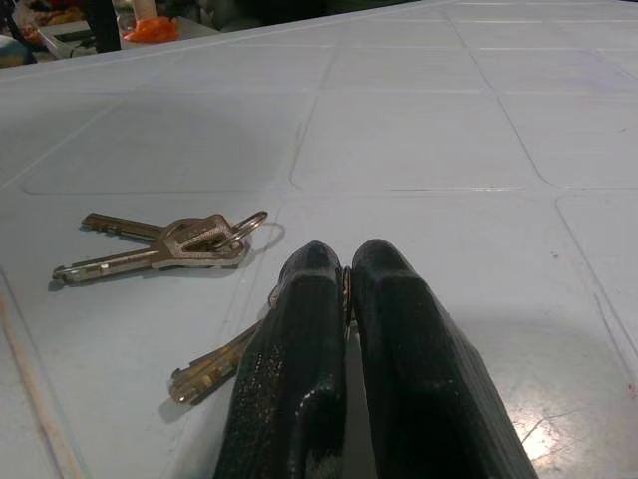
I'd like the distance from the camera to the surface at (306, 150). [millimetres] Close to 189 millimetres.
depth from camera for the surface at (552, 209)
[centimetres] About 15 centimetres from the camera.
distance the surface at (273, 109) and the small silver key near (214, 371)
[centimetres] About 17 centimetres apart.
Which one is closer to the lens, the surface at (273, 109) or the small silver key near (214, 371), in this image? The nearer one is the small silver key near (214, 371).
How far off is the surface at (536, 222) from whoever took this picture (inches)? It's roughly 6 inches from the lens.
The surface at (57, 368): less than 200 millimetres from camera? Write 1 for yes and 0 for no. 1
